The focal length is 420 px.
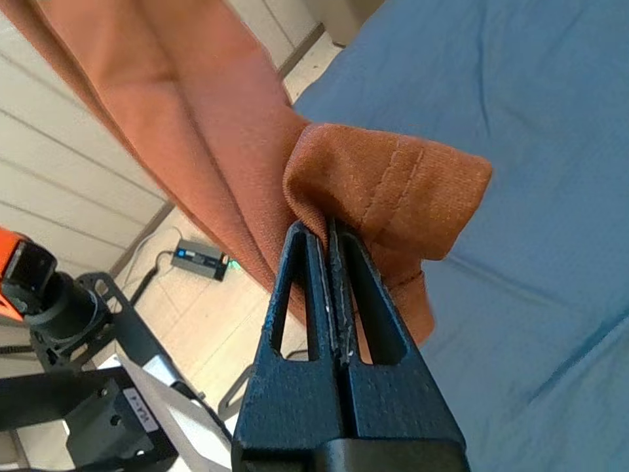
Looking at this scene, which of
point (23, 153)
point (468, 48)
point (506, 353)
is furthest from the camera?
point (23, 153)

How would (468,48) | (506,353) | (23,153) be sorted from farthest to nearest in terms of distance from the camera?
(23,153)
(468,48)
(506,353)

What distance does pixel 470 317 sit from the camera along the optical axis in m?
0.523

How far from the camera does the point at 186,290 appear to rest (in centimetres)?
157.3

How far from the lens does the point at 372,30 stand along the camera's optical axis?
2.440 feet

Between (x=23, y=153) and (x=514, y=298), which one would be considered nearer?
(x=514, y=298)

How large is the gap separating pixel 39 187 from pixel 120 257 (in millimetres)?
485

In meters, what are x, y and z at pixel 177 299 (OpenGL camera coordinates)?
(-0.525, -0.241, -1.577)

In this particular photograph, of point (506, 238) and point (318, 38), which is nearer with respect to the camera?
point (506, 238)

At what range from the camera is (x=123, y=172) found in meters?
1.403

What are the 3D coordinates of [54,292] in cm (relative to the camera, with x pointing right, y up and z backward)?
(-37.0, -7.9, -56.8)

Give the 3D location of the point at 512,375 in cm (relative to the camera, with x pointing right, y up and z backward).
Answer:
(22.0, -15.5, -48.2)

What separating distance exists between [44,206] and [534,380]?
1.422 metres

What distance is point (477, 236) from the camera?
53.3 centimetres

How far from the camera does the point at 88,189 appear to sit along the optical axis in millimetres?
1365

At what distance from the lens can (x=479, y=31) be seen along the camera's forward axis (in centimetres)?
64.0

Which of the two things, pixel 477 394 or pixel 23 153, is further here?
pixel 23 153

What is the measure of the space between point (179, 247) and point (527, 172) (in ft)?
4.523

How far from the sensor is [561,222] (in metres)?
0.496

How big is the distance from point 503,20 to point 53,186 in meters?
1.296

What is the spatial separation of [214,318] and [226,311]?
5.4 cm

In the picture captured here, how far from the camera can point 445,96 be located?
0.635m

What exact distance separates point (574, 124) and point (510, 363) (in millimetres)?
298
